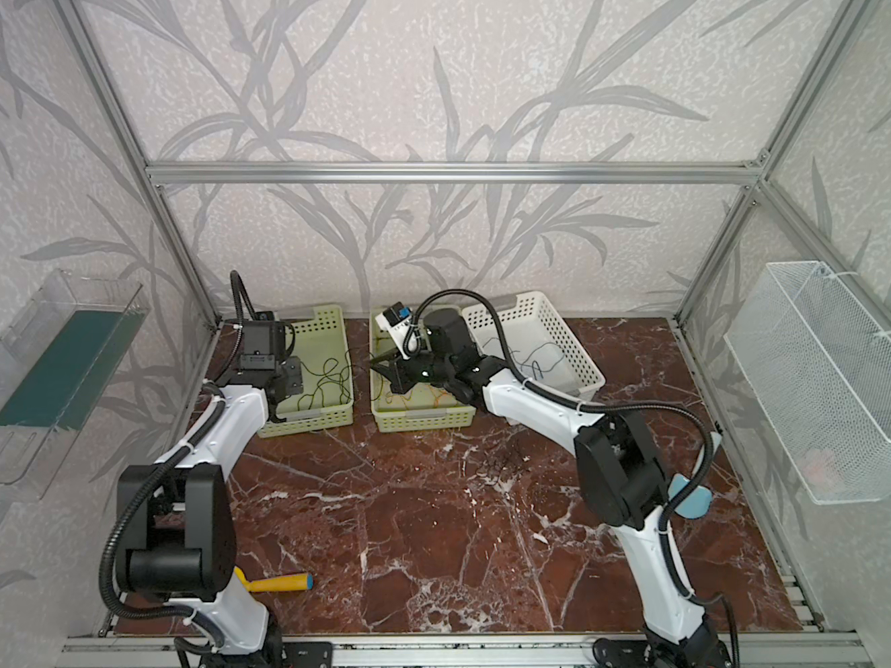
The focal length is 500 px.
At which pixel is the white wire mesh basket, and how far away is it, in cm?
(853, 412), 64.1 cm
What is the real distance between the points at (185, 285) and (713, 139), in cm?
115.3
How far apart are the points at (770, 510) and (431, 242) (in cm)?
88.0
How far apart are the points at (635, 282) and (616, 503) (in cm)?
80.0
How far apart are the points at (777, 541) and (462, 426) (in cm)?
61.8
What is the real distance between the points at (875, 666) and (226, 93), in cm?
140.2
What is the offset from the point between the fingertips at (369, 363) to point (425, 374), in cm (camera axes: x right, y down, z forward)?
10.6, 1.7, -9.4
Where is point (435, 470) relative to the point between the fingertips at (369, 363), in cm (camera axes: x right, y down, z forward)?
12.4, 20.9, 4.5
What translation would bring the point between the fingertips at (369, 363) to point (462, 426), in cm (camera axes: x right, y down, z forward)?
18.2, 13.1, 10.3
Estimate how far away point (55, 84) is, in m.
0.760
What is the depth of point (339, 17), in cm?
78.9
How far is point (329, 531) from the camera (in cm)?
89.3
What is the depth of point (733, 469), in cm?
98.4
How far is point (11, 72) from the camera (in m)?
0.683
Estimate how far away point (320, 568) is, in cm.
85.1
